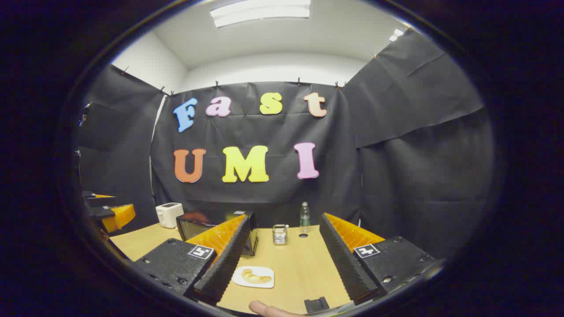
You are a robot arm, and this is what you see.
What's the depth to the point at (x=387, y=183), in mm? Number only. 747
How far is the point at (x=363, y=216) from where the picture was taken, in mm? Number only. 927
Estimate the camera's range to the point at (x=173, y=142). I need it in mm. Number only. 1036
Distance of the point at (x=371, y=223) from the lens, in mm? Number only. 819
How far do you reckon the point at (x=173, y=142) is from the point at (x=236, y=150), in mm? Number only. 689
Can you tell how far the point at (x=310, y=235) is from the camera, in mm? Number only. 728
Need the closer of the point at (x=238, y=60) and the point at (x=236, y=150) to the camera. point at (x=236, y=150)
